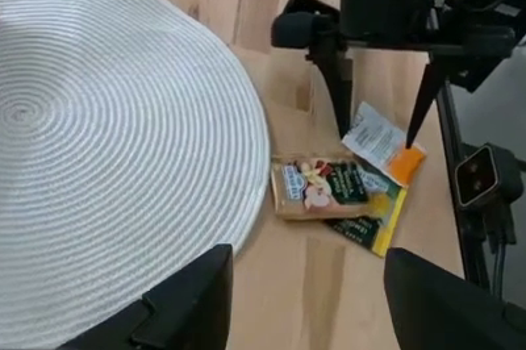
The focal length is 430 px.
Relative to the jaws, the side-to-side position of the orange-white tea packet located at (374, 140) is 7.5 cm to the right.
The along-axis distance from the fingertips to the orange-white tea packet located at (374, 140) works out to 28.1 cm.
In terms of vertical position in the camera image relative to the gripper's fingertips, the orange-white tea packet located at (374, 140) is further up.
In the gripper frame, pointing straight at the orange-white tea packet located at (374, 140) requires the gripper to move down.
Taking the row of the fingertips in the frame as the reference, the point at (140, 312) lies below it.
